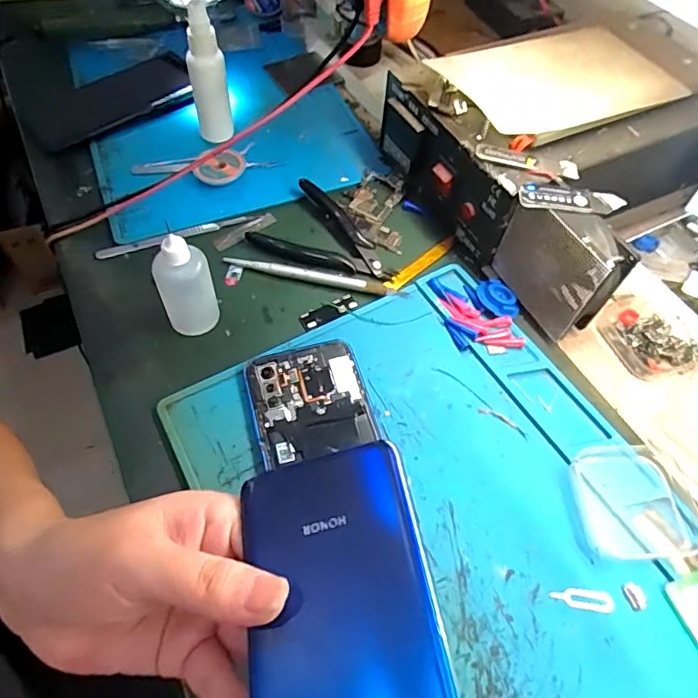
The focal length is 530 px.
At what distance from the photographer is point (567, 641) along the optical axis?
11.31 inches

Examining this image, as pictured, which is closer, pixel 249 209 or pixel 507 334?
pixel 507 334

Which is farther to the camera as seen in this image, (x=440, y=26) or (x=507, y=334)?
(x=440, y=26)

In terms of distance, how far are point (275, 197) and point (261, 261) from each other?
78 mm

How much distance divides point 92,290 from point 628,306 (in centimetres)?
41.4

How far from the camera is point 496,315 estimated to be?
1.285 ft

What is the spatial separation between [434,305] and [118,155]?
325 mm

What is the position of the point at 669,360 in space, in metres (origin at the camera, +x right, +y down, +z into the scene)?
(0.228, 0.008, 0.382)

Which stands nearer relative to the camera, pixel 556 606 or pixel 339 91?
pixel 556 606

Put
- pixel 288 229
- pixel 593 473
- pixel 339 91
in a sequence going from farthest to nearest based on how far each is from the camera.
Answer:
pixel 339 91
pixel 288 229
pixel 593 473

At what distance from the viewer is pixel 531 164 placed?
1.183 ft

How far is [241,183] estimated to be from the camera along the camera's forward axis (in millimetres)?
459

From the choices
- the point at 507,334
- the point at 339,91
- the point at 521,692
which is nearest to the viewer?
the point at 521,692

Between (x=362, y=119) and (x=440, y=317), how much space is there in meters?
0.256

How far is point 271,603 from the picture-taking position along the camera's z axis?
202mm

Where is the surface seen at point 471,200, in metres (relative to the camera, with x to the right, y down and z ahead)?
(0.091, -0.110, 0.390)

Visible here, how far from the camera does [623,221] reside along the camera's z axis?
0.455 meters

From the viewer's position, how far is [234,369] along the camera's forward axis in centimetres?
36.2

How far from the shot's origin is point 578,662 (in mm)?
282

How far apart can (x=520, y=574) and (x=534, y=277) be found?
193 mm

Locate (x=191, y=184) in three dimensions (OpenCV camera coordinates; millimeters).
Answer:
(-138, -144, 456)

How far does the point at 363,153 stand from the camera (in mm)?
499
